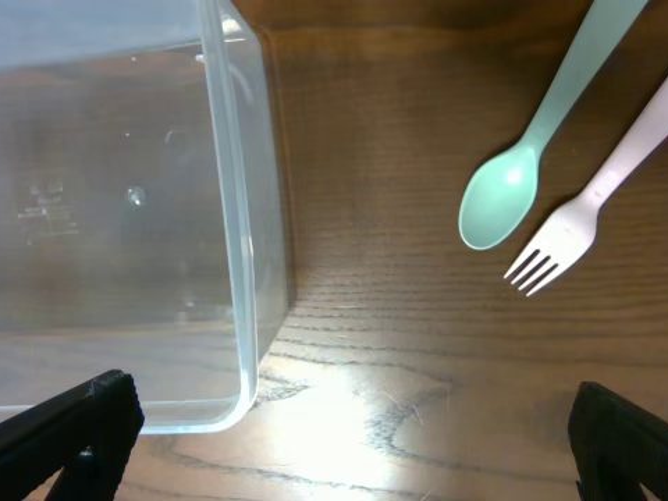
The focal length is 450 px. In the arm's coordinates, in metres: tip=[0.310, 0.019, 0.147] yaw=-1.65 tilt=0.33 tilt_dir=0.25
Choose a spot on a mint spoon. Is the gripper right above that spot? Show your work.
Mint spoon: at (518, 181)
Where the gripper would land: (381, 279)
Error right in the picture ~ 0.069 m
Error up in the picture ~ 0.054 m
Picture right, in the arm's axes = (cos(yaw), sin(yaw)) = (cos(-1.65), sin(-1.65)) = (-0.079, -0.997)
Picture up, in the arm's axes = (-sin(yaw), cos(yaw)) = (0.997, -0.079)
Move = error right * picture right + error up * picture up = 0.069 * (-0.079, -0.997) + 0.054 * (0.997, -0.079) = (0.048, -0.073) m
New position = tip + move = (0.310, 0.019) + (0.048, -0.073) = (0.358, -0.054) m
Distance to move = sqrt(0.048**2 + (-0.073)**2) = 0.087 m
Lined up (within 0.02 m)? 0.087 >= 0.02, so no
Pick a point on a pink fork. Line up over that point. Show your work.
Pink fork: at (617, 166)
Where the gripper would land: (381, 279)
Error right in the picture ~ 0.119 m
Error up in the picture ~ 0.062 m
Picture right, in the arm's axes = (cos(yaw), sin(yaw)) = (cos(-1.65), sin(-1.65)) = (-0.079, -0.997)
Picture up, in the arm's axes = (-sin(yaw), cos(yaw)) = (0.997, -0.079)
Move = error right * picture right + error up * picture up = 0.119 * (-0.079, -0.997) + 0.062 * (0.997, -0.079) = (0.052, -0.124) m
New position = tip + move = (0.310, 0.019) + (0.052, -0.124) = (0.362, -0.105) m
Distance to move = sqrt(0.052**2 + (-0.124)**2) = 0.134 m
Lined up before the move (within 0.02 m)? 0.134 >= 0.02, so no
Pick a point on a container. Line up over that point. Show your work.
Container: at (116, 251)
Where the gripper would land: (381, 279)
Error right in the picture ~ -0.159 m
Error up in the picture ~ 0.014 m
Picture right, in the arm's axes = (cos(yaw), sin(yaw)) = (cos(-1.65), sin(-1.65)) = (-0.079, -0.997)
Picture up, in the arm's axes = (-sin(yaw), cos(yaw)) = (0.997, -0.079)
Move = error right * picture right + error up * picture up = -0.159 * (-0.079, -0.997) + 0.014 * (0.997, -0.079) = (0.027, 0.157) m
New position = tip + move = (0.310, 0.019) + (0.027, 0.157) = (0.337, 0.176) m
Distance to move = sqrt(0.027**2 + 0.157**2) = 0.159 m
Lined up before the move (within 0.02 m)? 0.159 >= 0.02, so no
